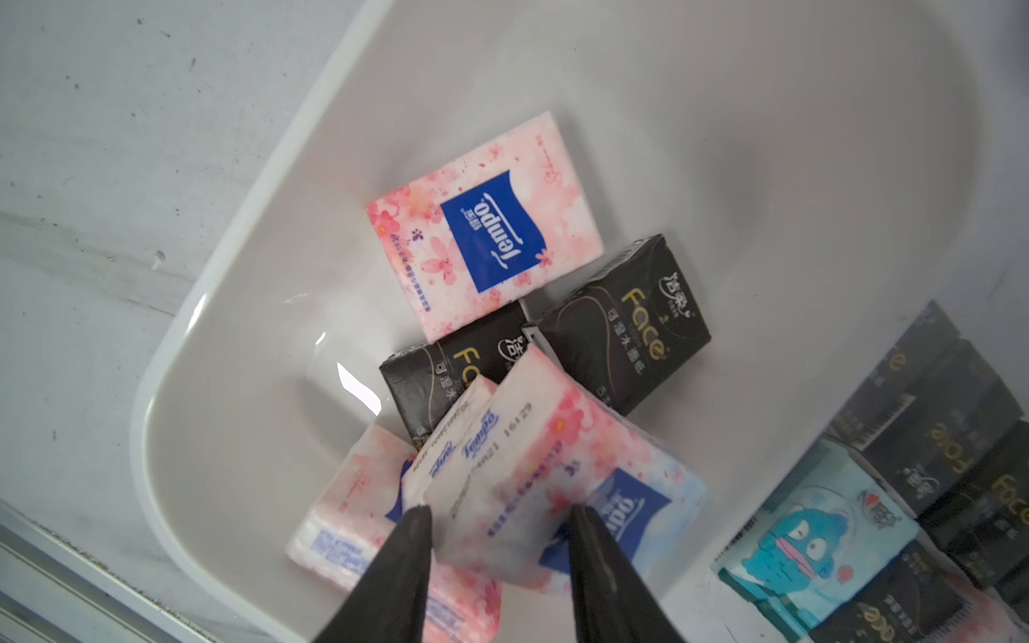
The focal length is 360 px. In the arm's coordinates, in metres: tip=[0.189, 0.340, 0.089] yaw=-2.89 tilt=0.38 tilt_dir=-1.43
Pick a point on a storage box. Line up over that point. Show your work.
Storage box: at (239, 312)
Where the gripper would land: (504, 527)
Error right in the picture ≈ -0.082 m
Error up in the picture ≈ 0.051 m
Picture right, in the arm's axes = (cos(yaw), sin(yaw)) = (cos(-2.89), sin(-2.89)) = (-0.969, -0.249)
Picture up, in the arm's axes = (-sin(yaw), cos(yaw)) = (0.249, -0.969)
Move = error right × picture right + error up × picture up = -0.082 × (-0.969, -0.249) + 0.051 × (0.249, -0.969) = (0.092, -0.029) m
New position = tip + move = (0.189, 0.340) + (0.092, -0.029) = (0.281, 0.311) m
Length of the move = √(0.092² + (-0.029)²) = 0.096 m
Lined up before moving (within 0.02 m)? 0.096 ≥ 0.02, so no
